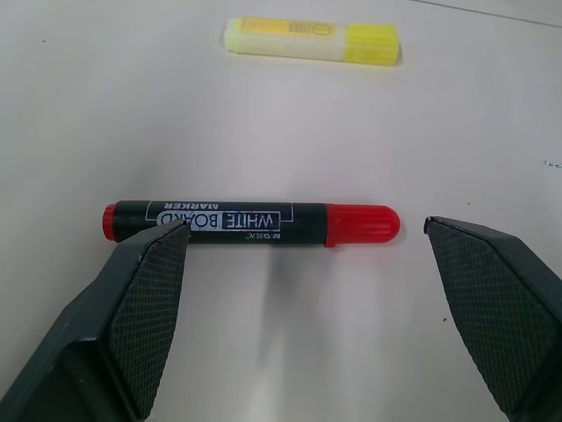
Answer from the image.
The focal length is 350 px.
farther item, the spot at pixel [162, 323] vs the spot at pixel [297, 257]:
The spot at pixel [297, 257]
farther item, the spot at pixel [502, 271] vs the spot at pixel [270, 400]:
The spot at pixel [270, 400]
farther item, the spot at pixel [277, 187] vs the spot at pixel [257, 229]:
The spot at pixel [277, 187]
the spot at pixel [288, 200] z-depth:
155 mm
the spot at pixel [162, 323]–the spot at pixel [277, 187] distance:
94 mm
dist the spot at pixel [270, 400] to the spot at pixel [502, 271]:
79 mm
